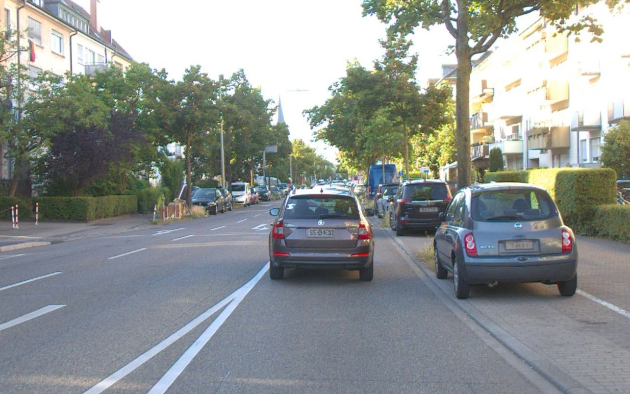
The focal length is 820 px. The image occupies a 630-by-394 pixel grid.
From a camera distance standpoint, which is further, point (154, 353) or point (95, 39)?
point (95, 39)

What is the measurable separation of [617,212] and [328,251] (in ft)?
34.4

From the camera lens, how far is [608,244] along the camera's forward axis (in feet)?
62.1

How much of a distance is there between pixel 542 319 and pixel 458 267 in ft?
6.96

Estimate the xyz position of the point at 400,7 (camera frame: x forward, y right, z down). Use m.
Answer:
(21.31, 2.20, -4.66)

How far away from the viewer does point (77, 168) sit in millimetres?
36738

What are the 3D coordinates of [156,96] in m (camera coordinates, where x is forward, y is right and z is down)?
(46.15, -8.93, -5.39)

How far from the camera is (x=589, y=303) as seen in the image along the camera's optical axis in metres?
10.6

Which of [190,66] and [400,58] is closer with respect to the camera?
[400,58]

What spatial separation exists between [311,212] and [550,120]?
41004 mm

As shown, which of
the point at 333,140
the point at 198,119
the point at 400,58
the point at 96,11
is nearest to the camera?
the point at 400,58

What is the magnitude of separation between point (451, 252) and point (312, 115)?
52276 millimetres

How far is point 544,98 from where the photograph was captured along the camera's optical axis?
5108 centimetres

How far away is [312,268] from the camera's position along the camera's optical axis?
501 inches

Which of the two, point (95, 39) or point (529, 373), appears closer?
point (529, 373)

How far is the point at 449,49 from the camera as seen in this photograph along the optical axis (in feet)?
59.6

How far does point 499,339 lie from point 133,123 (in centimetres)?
3856

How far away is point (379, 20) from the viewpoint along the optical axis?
20100mm

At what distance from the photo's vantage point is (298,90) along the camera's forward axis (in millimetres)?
57636

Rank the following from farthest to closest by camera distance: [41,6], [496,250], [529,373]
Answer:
[41,6]
[496,250]
[529,373]

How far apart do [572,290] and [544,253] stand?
729 millimetres

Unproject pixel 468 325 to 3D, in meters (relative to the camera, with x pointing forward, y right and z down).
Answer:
(9.42, 1.73, 1.39)

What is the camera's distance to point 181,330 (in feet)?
28.7
